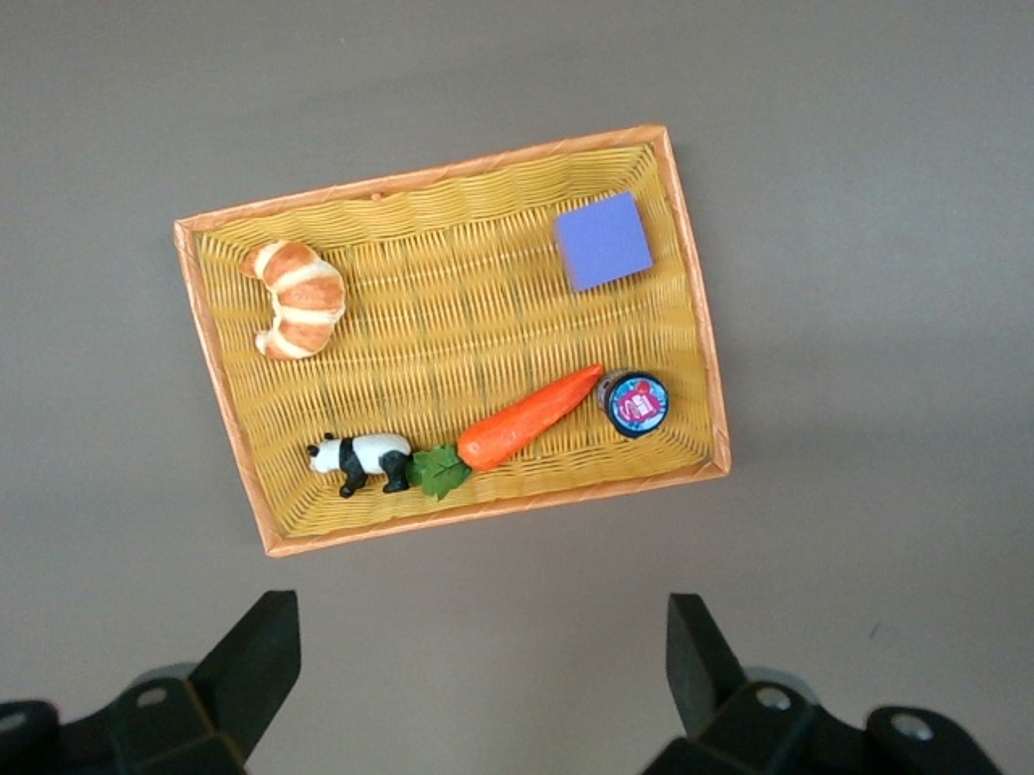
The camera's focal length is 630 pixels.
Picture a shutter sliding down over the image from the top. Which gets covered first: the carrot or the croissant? The croissant.
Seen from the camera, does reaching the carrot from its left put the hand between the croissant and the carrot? Yes.
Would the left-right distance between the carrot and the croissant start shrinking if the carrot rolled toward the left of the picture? Yes.
